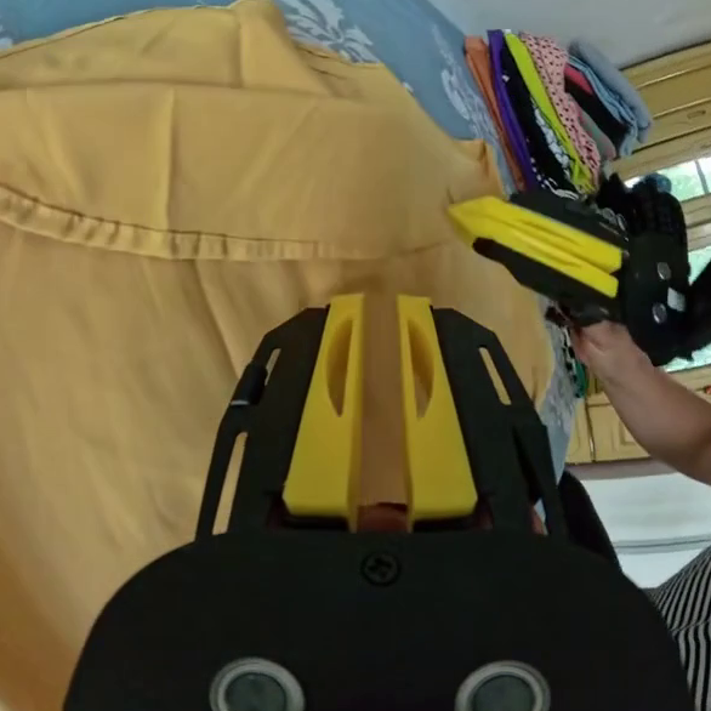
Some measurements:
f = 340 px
Q1. Along the viewing direction, how far away is point column 584, row 89? A rough figure will do.
A1. 0.70 m

Q2. Compared with point column 451, row 94, is point column 234, row 80 closer to the camera? Write 1 for yes and 0 for no.
A2. 1

Q3. Based on this photo, what's the distance between point column 510, row 144 and point column 584, row 89? A rough figure will do.
A3. 0.61 m

Q4. Range to point column 510, row 144? A rough figure will do.
A4. 0.54 m

Q5. Is point column 635, row 171 less than 2.2 m out from the lens? Write 1 for yes and 0 for no.
A5. 1

Q6. Need depth of point column 119, row 459 from the camera. A rough figure will do.
A6. 0.10 m

Q7. what depth is point column 643, row 553 at
A rough figure will do.
A7. 1.29 m

